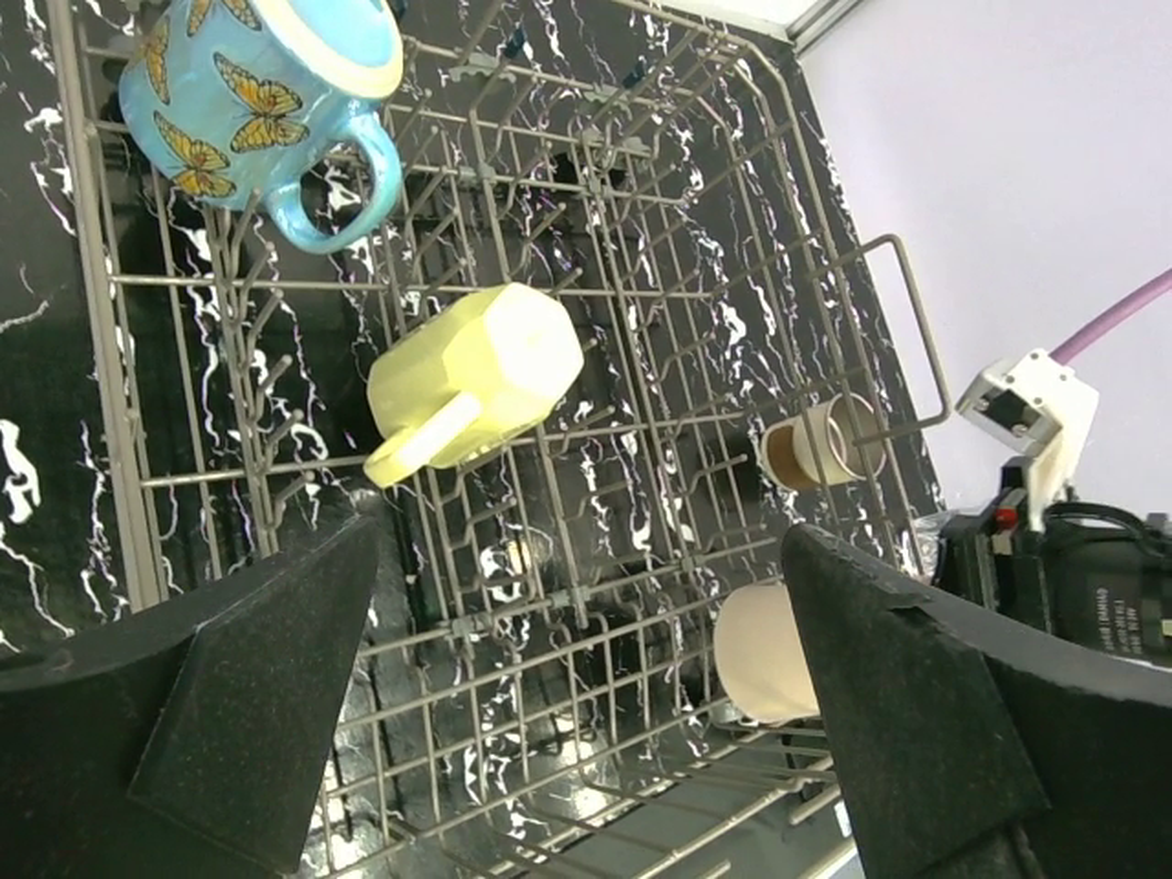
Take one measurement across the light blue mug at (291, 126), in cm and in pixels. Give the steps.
Actual size ≈ 12.2 cm
Opposite edges: (129, 126), (379, 126)
Apparent size = 379 - 129 = 250 px
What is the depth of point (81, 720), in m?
0.064
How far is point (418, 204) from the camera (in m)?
0.511
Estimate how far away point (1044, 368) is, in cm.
31.5
